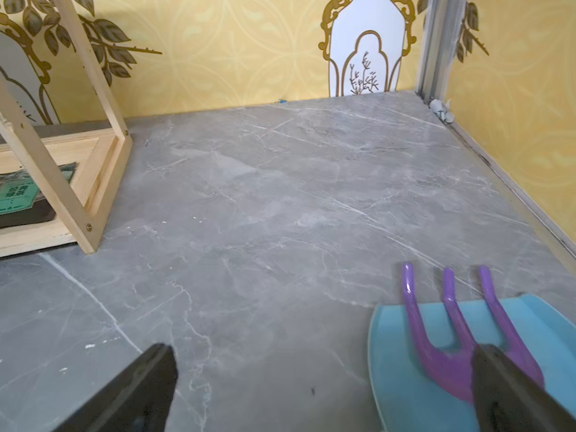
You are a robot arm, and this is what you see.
Say the move that gets the fingers lined up with the purple rake at pixel <444, 367>. Reply in plain English.

Shift 77 mm to the right and 96 mm down.

How far do the fingertips need to slide left or right to match up with the blue scoop at pixel <540, 336>? Reply in plain English.

149 mm to the right, roughly.

What is the depth gap between the gripper fingertips and the purple rake at pixel <444, 367>, along the approach direction only? Reply in plain English.

Something like 65 mm.

In the approach direction, what's the distance between the fingertips and the blue scoop at pixel <540, 336>? Reply in plain English.

87 mm more.

